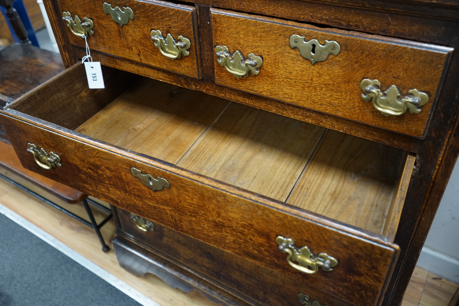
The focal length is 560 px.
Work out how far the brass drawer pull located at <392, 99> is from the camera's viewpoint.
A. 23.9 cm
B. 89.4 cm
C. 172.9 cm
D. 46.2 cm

B

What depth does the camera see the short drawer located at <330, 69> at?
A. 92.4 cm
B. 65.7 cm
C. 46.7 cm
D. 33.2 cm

A

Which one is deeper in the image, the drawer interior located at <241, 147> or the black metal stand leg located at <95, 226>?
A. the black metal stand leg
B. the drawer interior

A

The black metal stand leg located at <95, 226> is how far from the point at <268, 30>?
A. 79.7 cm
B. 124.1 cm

A

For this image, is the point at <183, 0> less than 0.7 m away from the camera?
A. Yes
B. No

B

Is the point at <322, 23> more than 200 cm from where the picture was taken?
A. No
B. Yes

A

